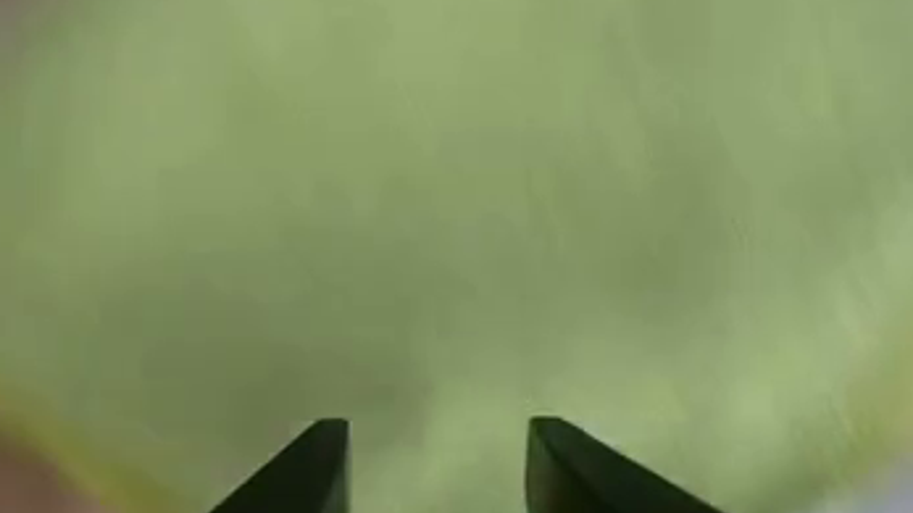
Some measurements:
Distance from the claw tips to the green towel at column 485, row 130 is estimated at 48 millimetres.
